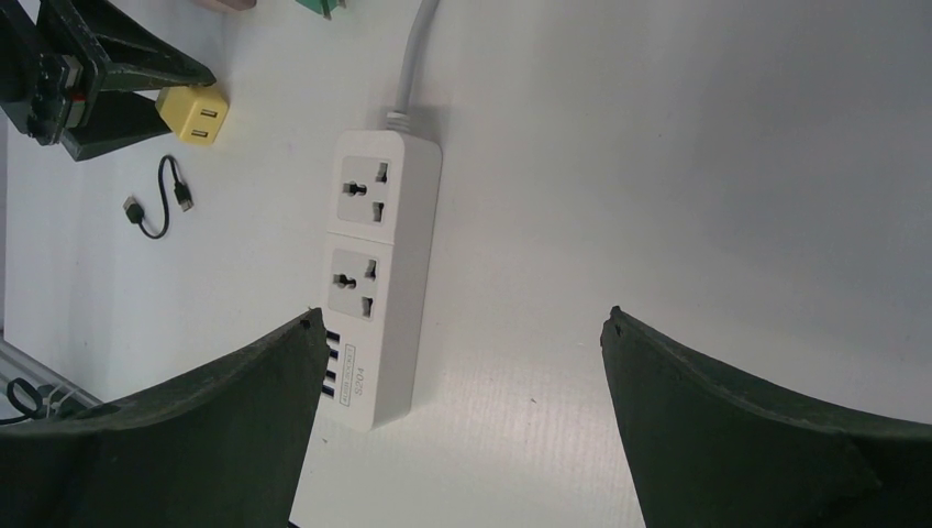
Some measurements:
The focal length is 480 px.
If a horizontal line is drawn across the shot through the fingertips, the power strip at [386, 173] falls above it.
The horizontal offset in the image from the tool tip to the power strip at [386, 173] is 4.1 centimeters to the left.
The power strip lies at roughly 24.5 centimeters from the camera.
